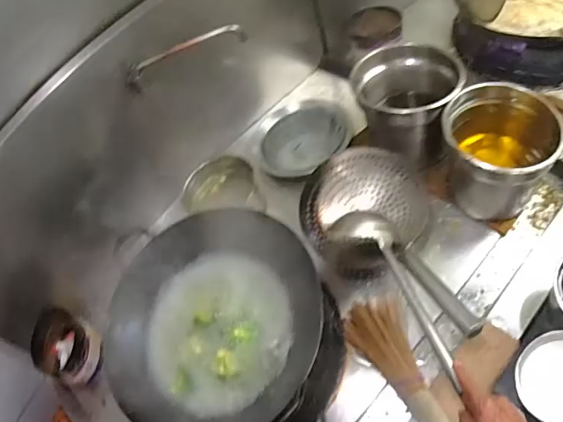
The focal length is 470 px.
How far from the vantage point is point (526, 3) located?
3.506ft

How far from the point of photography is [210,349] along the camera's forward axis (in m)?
0.813

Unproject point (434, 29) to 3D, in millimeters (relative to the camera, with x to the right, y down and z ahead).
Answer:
(399, -526, 1202)

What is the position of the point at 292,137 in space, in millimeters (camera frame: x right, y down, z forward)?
(22, -177, 1121)

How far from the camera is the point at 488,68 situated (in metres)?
1.075

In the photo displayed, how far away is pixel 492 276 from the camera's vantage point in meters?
0.835

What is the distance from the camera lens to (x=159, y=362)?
81.1 centimetres

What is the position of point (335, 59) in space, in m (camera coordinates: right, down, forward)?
(0.134, -0.433, 1.279)

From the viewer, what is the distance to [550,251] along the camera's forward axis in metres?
0.841

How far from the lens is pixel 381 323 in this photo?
79.9 centimetres

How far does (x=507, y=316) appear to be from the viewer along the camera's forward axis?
2.440ft

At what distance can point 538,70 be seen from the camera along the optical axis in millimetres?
1048

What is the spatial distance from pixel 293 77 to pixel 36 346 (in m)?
0.939

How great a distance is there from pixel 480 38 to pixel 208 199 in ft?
2.571
